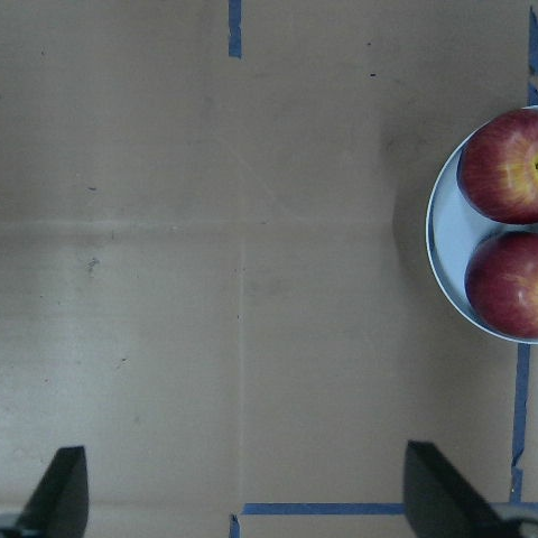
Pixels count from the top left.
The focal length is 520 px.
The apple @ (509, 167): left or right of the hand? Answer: In this image, the apple @ (509, 167) sits on the gripper's right.
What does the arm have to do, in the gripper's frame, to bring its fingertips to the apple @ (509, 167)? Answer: The fingertips will meet the apple @ (509, 167) after a gripper-frame move of 18.9 cm to the right, 10.8 cm up and 19.2 cm forward.
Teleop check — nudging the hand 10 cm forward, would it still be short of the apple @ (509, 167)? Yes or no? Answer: yes
